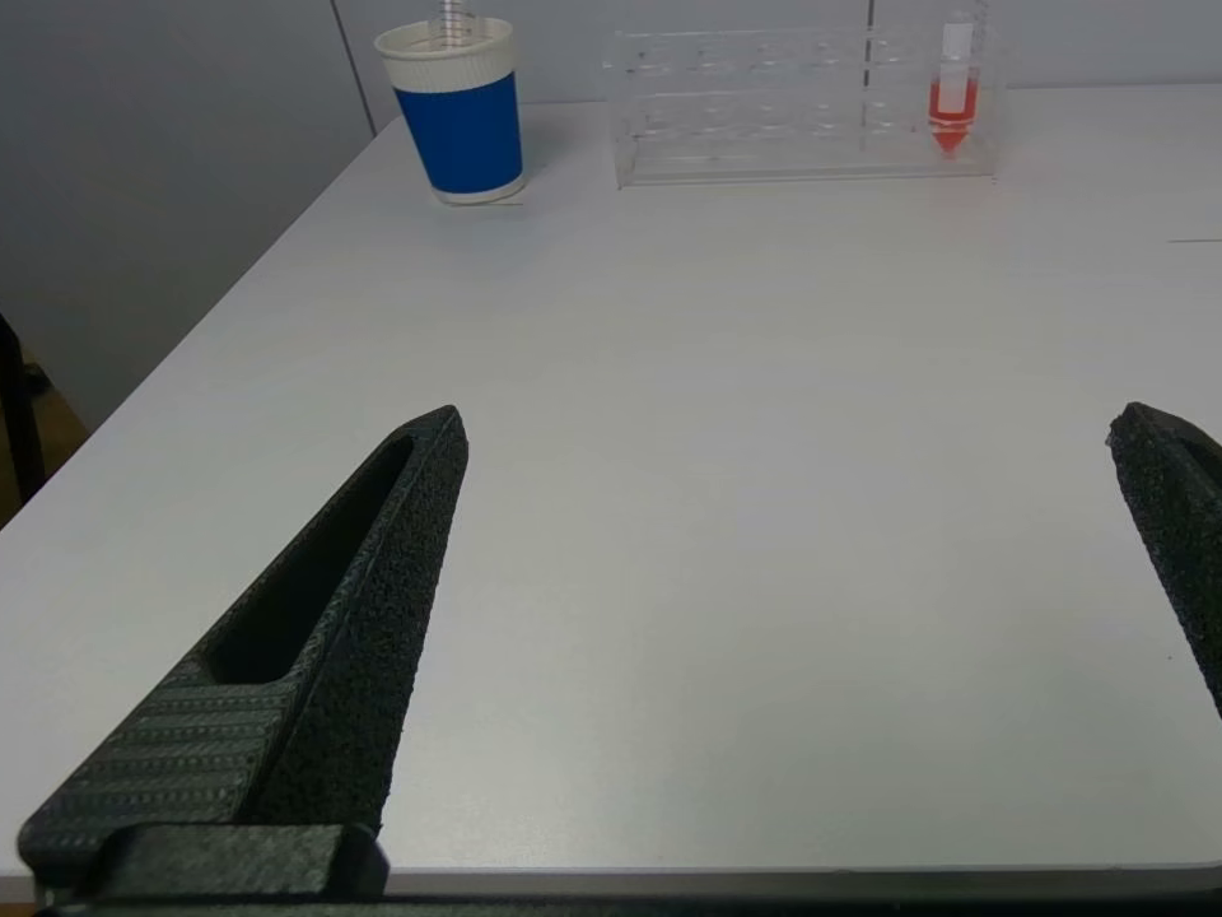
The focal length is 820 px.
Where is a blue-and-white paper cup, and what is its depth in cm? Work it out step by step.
Pixel: (457, 107)
Endpoints: (404, 116), (516, 107)
Apparent size = √((516 − 404)² + (116 − 107)²) = 112 px
Physical size ≈ 6.5 cm
Depth = focal length × physical size / apparent size = 820 × 6.5 / 112 = 47.6 cm
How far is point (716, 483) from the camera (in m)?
0.310
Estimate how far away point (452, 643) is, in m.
0.259
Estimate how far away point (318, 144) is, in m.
0.696
